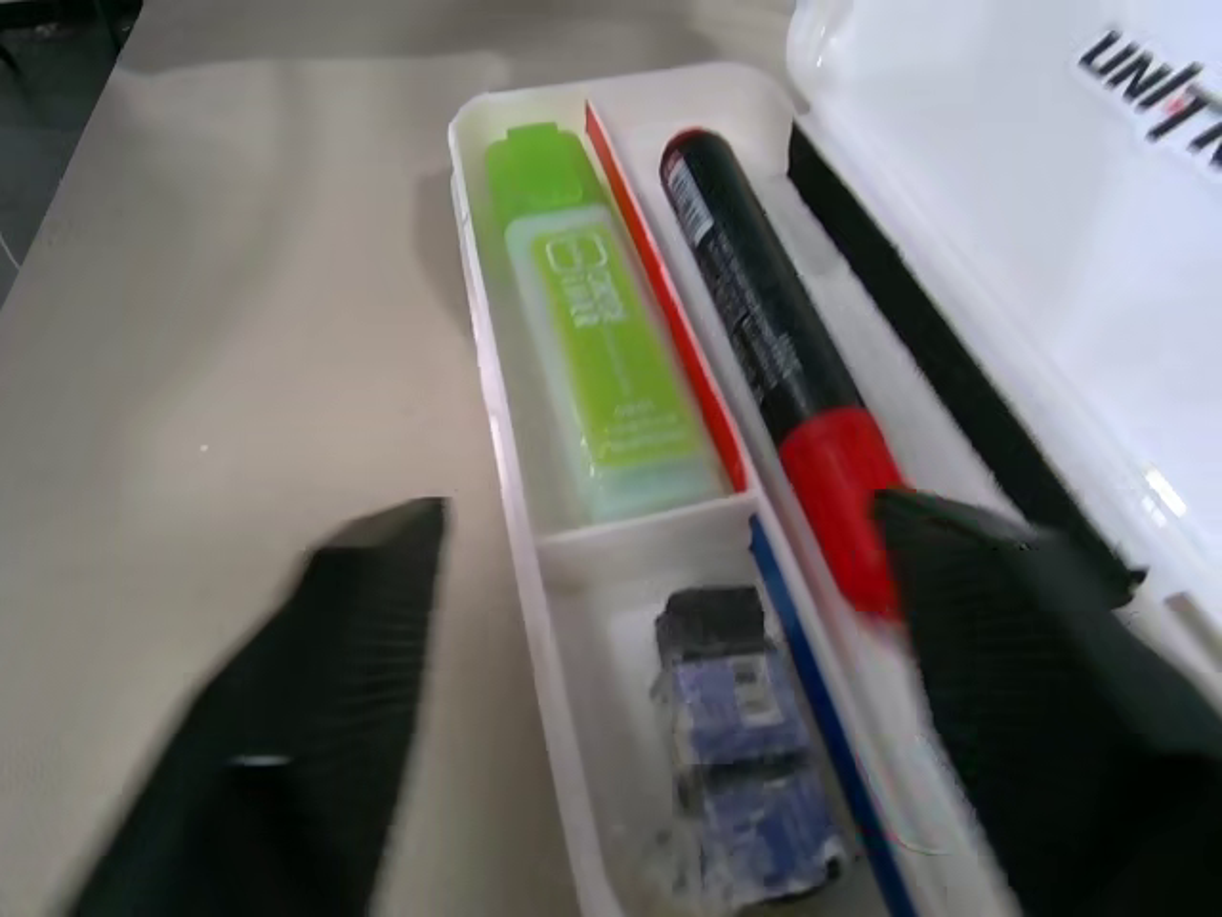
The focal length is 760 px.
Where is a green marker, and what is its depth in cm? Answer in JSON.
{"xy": [638, 449], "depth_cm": 13.1}
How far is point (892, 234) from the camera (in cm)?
16.3
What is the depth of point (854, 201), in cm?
17.2
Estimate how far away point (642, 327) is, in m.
0.147
